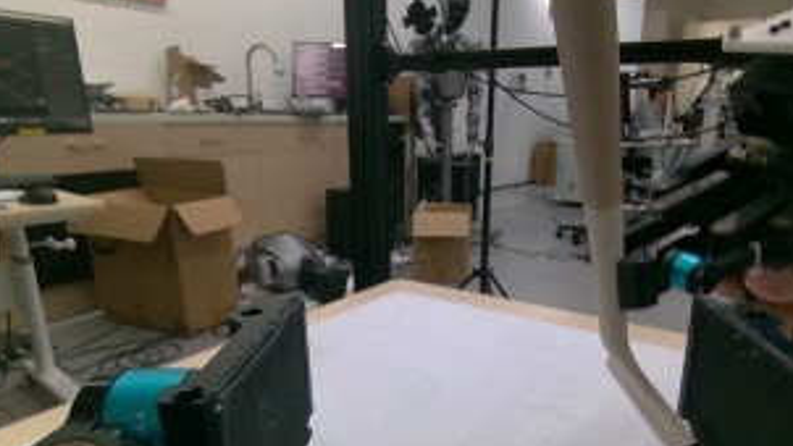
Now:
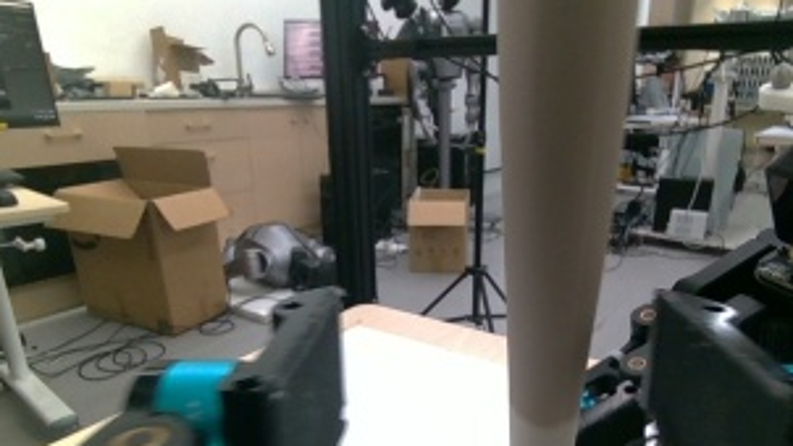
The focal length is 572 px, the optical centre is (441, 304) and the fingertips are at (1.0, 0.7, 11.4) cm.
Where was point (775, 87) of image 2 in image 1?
[731, 37]
